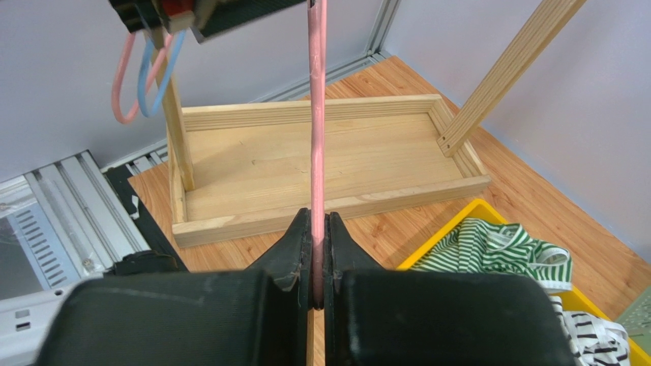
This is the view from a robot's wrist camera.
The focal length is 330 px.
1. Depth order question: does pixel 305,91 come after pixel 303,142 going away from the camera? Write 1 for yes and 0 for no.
1
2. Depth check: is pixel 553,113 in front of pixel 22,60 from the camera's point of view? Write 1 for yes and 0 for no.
0
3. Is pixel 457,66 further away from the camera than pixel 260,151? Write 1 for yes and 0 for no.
1
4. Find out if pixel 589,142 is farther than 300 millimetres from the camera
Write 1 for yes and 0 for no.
1
